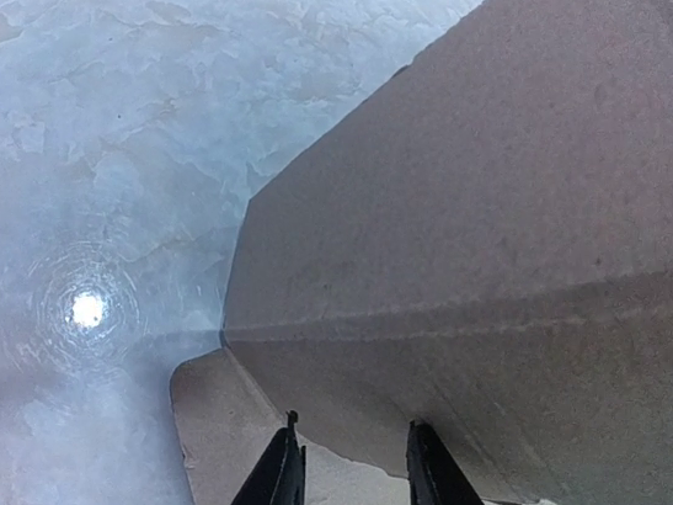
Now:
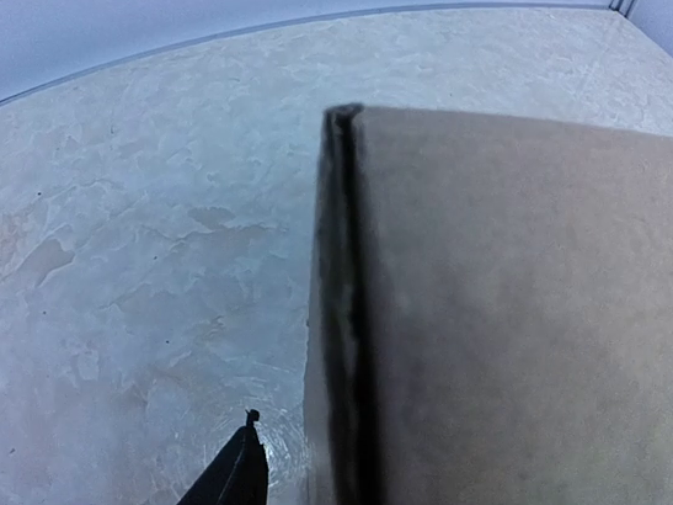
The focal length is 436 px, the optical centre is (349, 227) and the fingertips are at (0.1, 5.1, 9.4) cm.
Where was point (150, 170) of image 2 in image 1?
out of view
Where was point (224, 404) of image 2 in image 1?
[173, 179]
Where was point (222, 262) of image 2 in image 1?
[177, 52]
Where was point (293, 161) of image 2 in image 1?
out of view
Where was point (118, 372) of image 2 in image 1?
[66, 144]
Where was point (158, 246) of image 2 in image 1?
[113, 30]
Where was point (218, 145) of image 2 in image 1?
out of view
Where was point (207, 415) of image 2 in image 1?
[156, 188]
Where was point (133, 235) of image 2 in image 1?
[88, 17]
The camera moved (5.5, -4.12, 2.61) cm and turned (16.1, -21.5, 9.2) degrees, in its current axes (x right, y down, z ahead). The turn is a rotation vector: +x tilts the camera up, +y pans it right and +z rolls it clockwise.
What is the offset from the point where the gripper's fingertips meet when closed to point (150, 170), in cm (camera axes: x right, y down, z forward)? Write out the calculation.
In image 1: out of view, so can't triangulate
Depth: about 27.0 cm
Right of the camera: about -13.3 cm
Down from the camera: about -3.8 cm
From the fingertips = (right, down, depth) - fingertips = (-13.3, -3.8, 27.0) - (0.1, 5.1, 9.4) = (-13.4, -8.9, 17.6) cm
Would the fingertips close on that exact spot? no
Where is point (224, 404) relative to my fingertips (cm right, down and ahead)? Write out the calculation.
In image 1: (173, 179)
Lens distortion: large, but it mostly cancels out here
With the camera's turn undone = (173, 179) rotated by (-16.1, 21.5, -9.2) degrees = (349, 317)
Shift in x = 349 - 224 = 125 px
Pixels from centre = 349 - 349 = 0 px
Depth = (focal length * move right - pixels from centre * move ahead) / shift = (436 * 5.5 - 0 * 2.61) / 125 = (2398 - 0) / 125 = 2398 / 125 = 19.2 cm
Right of the camera: about -6.0 cm
Down from the camera: about 8.5 cm
From the fingertips = (right, down, depth) - fingertips = (-6.0, 8.5, 19.2) - (0.1, 5.1, 9.4) = (-6.1, 3.4, 9.8) cm
Would the fingertips close on that exact spot? no
